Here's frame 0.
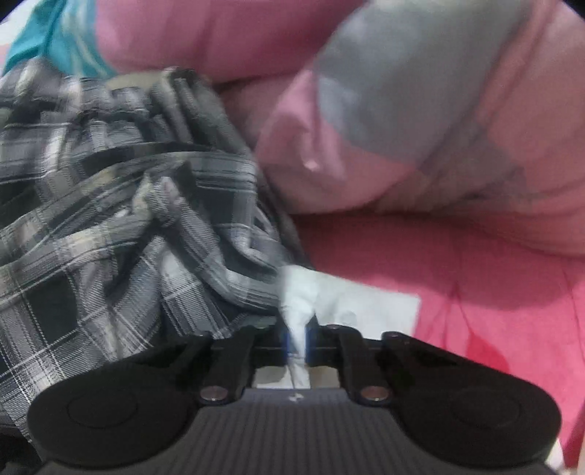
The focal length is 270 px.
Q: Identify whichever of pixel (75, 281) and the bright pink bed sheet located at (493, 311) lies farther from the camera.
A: The bright pink bed sheet located at (493, 311)
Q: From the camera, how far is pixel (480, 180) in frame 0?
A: 16.7 centimeters
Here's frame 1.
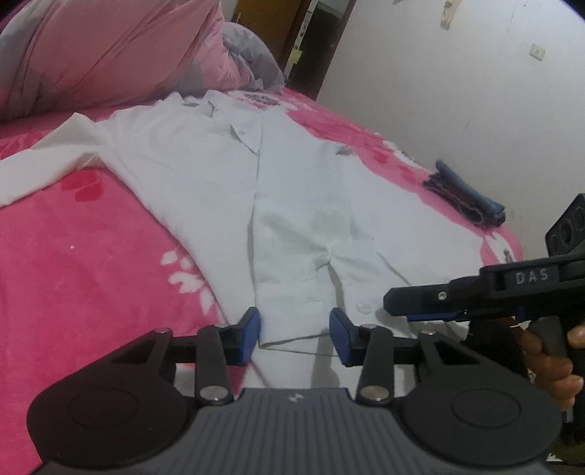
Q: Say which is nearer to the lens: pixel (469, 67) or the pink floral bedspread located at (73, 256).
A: The pink floral bedspread located at (73, 256)
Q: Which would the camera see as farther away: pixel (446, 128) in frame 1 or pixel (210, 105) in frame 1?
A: Pixel (446, 128) in frame 1
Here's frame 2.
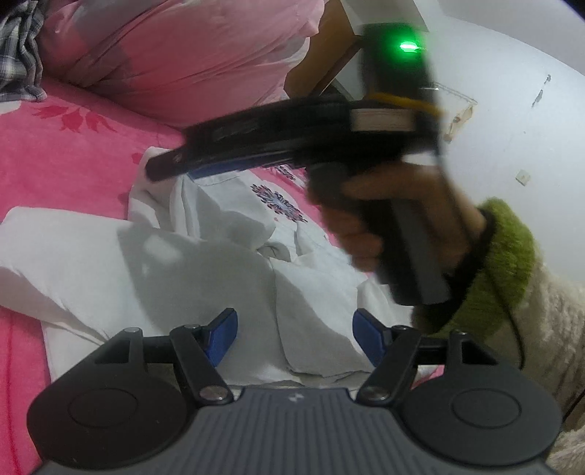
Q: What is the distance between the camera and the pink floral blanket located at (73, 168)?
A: 18.4 centimeters
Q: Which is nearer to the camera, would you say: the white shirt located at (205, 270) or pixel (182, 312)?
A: Pixel (182, 312)
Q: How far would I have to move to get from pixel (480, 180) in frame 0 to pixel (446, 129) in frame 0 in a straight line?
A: 6.0 centimeters
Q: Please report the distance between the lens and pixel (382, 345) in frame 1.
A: 8.7 centimeters
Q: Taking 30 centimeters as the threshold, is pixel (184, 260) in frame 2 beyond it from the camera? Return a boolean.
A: False
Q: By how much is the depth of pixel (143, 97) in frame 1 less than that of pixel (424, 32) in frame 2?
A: 132.1 centimeters
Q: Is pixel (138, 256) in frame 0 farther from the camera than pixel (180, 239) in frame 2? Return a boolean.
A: False
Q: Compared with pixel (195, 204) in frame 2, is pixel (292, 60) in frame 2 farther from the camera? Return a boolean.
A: True
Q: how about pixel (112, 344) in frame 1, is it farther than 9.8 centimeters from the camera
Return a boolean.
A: True
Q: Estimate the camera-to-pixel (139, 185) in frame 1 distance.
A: 23.1 centimeters
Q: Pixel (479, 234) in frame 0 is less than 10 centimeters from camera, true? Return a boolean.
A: False
